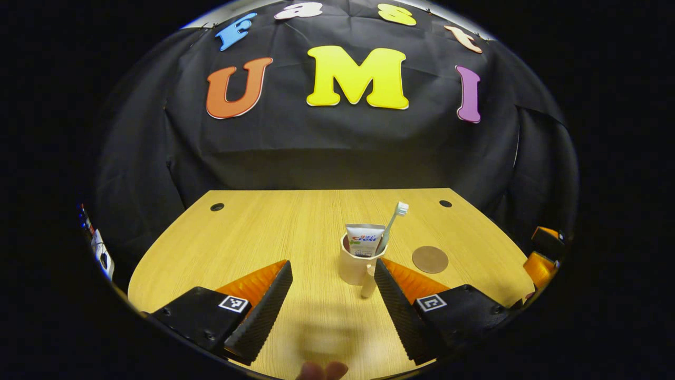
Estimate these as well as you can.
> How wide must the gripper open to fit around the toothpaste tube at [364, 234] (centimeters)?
Around 4.1 cm across.
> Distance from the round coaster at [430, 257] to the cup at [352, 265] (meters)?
Just about 0.204 m.
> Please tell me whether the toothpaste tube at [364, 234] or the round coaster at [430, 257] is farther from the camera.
That would be the round coaster.
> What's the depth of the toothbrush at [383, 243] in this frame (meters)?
The toothbrush at [383, 243] sits about 0.221 m away.
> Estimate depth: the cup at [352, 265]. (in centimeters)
23.2 cm.
